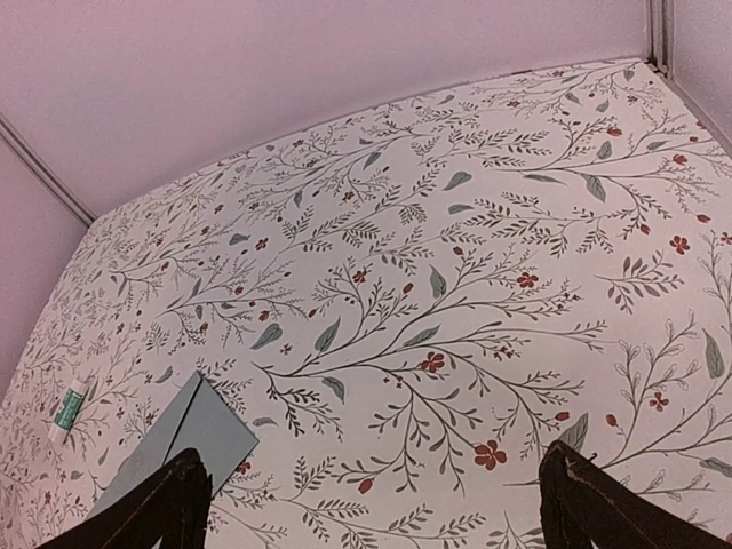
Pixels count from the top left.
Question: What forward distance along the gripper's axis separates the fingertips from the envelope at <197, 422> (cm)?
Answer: About 15.4 centimeters, forward only.

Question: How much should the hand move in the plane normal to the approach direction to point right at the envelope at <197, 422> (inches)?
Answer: Go 5.8 inches left and 6.2 inches down.

